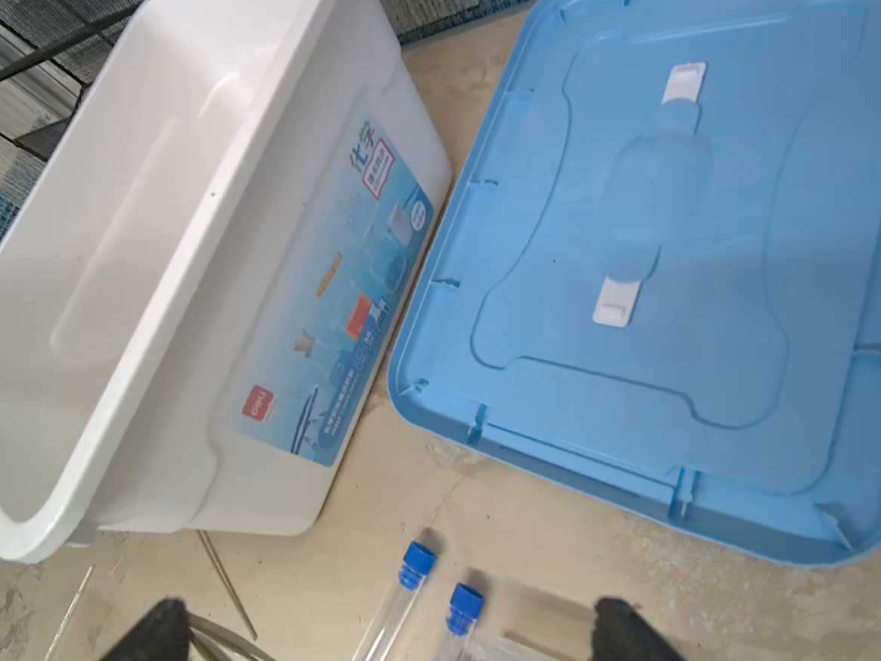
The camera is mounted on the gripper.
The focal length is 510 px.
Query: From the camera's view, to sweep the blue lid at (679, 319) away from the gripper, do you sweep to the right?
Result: yes
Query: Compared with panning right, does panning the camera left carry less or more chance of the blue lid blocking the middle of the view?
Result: less
